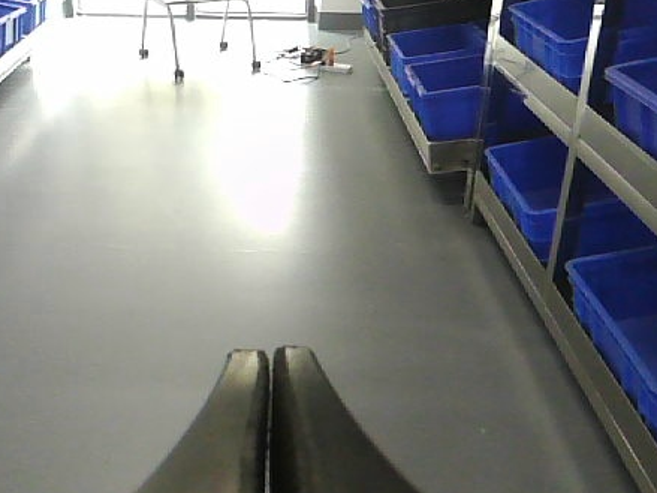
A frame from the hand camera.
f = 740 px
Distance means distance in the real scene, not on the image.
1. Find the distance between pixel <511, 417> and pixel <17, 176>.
1.9 m.
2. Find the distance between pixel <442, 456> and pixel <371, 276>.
0.7 m.
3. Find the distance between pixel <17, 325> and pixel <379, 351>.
0.9 m.
